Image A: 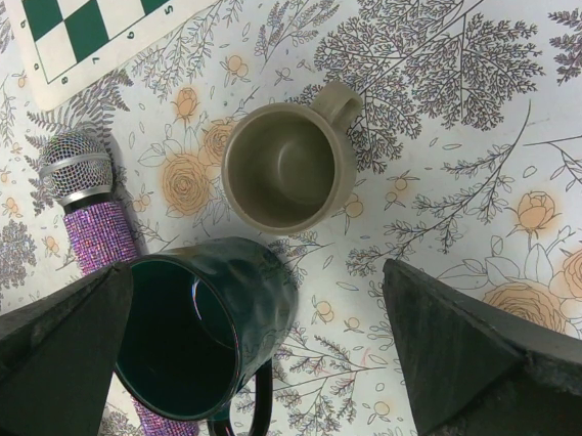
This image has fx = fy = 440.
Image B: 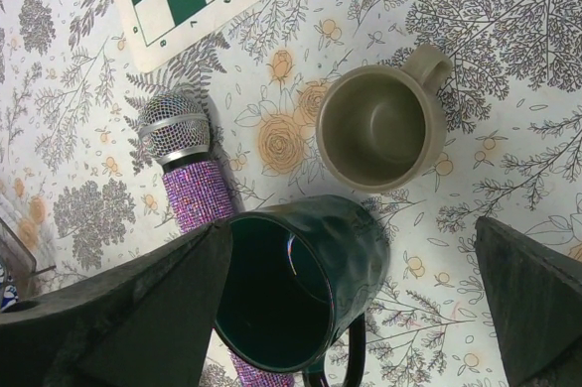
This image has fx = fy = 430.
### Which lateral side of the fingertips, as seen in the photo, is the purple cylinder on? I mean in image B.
left

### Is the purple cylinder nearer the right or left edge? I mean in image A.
left

